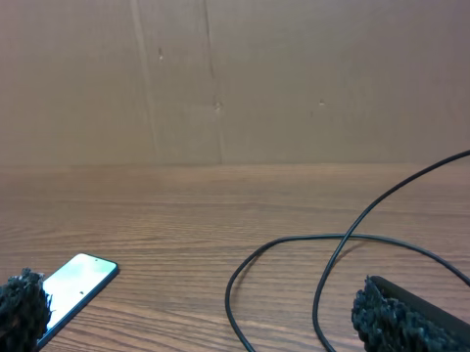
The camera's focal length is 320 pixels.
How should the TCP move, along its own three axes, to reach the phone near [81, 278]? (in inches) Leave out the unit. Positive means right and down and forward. [-6.1, 7.9, 8.7]
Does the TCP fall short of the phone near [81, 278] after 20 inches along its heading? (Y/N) N
